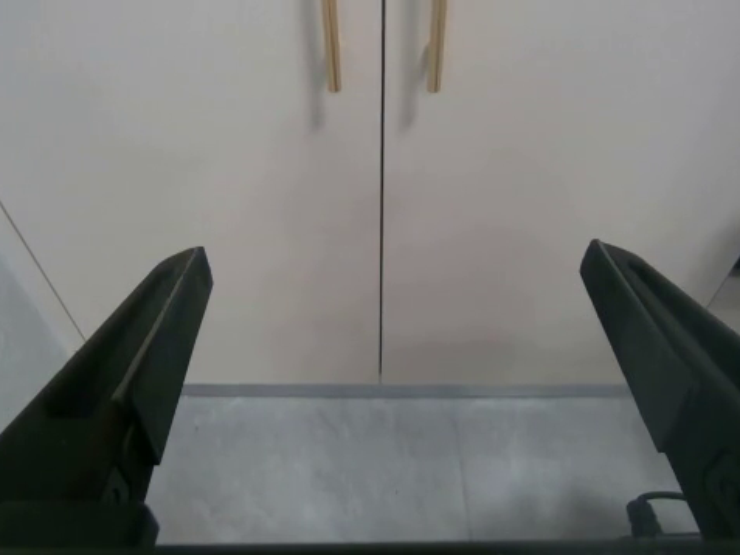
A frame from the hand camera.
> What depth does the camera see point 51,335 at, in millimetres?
Roughly 619 mm.
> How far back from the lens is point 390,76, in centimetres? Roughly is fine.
Roughly 40 cm.
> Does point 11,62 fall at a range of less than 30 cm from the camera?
No.
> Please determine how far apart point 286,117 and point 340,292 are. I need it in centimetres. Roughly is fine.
Roughly 21 cm.
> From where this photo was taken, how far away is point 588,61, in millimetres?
Roughly 396 mm.
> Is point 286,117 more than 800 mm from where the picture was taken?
No.
